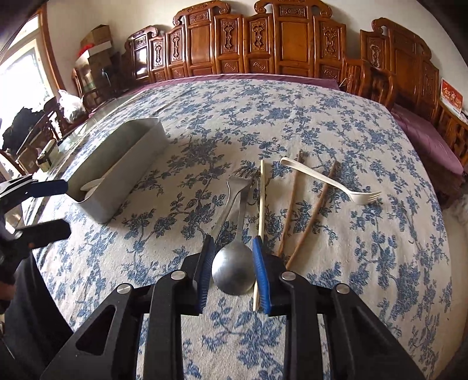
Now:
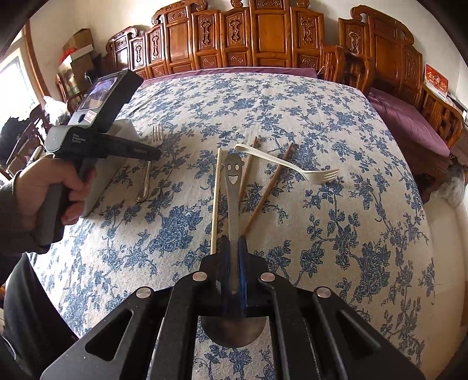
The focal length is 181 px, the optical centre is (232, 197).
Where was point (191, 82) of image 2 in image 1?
[218, 86]
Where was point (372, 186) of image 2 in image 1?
[406, 208]
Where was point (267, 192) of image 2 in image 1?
[316, 212]
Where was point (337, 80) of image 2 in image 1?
[362, 94]
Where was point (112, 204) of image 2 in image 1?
[138, 213]
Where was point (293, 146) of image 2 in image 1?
[335, 164]
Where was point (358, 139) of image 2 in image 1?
[391, 159]
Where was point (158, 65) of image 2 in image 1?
[178, 67]
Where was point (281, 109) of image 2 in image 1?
[317, 123]
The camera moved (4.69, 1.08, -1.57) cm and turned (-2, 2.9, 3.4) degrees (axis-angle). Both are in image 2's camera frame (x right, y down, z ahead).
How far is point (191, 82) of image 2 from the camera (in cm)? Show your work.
In image 1: (218, 86)
Lens distortion: too large to triangulate
Depth: about 53.1 cm
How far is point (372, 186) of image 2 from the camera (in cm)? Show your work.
In image 1: (406, 208)
Lens distortion: too large to triangulate
Depth: about 20.2 cm
